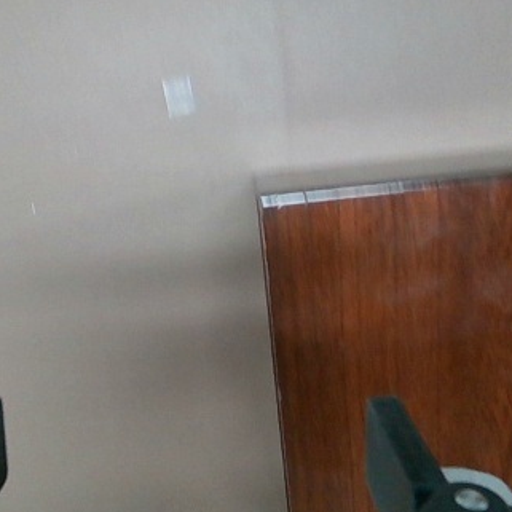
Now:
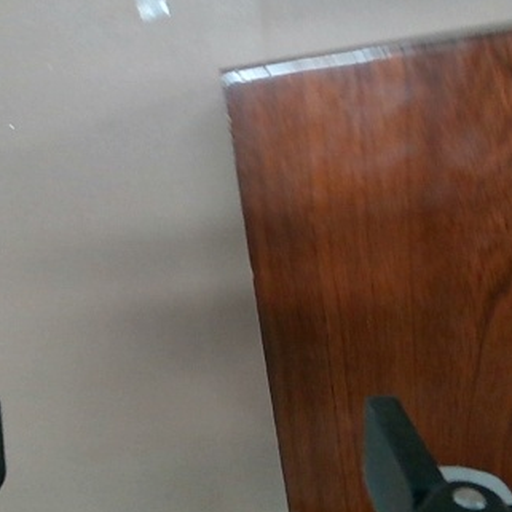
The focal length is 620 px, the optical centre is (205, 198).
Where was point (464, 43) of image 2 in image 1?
[498, 182]
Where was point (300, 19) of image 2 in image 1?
[324, 121]
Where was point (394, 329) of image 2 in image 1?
hidden
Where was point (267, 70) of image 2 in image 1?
[304, 197]
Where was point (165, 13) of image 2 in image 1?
[192, 109]
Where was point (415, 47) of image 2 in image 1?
[449, 182]
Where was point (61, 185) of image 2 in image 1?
[78, 269]
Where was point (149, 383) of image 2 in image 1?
[154, 473]
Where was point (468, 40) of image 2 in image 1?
[501, 179]
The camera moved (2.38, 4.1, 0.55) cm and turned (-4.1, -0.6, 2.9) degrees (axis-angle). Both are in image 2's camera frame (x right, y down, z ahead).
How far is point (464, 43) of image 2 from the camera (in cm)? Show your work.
In image 1: (498, 182)
Lens distortion: small
With the camera's turn undone = (498, 182) rotated by (4.1, 0.6, -2.9) degrees = (505, 122)
Parallax in y = 122 - 43 = 79 px
Pixels from centre = 122 - 198 = -76 px
Depth = (focal length * move down - pixels from centre * move ahead) / parallax = (620 * 4.1 - (-76) * 0.55) / 79 = (2542 - (-41.8)) / 79 = 2583.8 / 79 = 32.7 cm
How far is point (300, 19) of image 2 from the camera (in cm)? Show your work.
In image 1: (324, 121)
Lens distortion: small
With the camera's turn undone = (324, 121) rotated by (4.1, 0.6, -2.9) degrees = (327, 69)
Parallax in y = 69 - 19 = 50 px
Pixels from centre = 69 - 198 = -129 px
Depth = (focal length * move down - pixels from centre * move ahead) / parallax = (620 * 4.1 - (-129) * 0.55) / 50 = (2542 - (-70.95)) / 50 = 2612.95 / 50 = 52.3 cm
